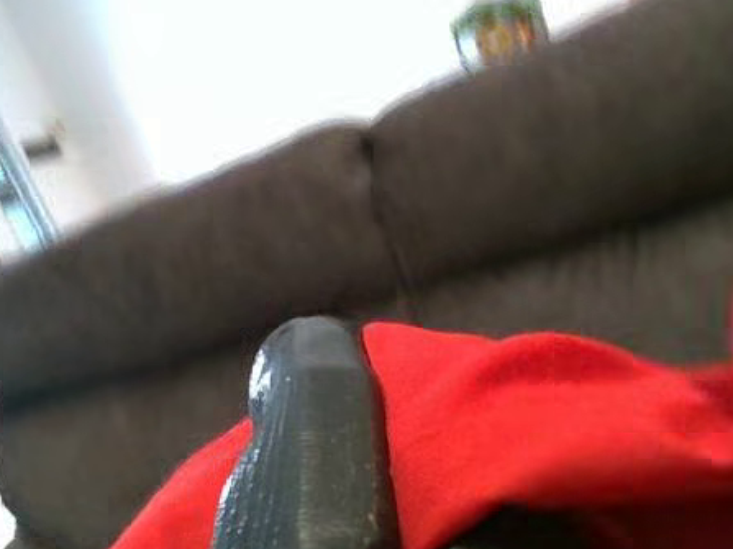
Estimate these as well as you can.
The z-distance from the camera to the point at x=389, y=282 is 76 centimetres.
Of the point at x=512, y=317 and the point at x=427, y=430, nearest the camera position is the point at x=427, y=430.
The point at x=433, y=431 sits 6 centimetres from the camera.
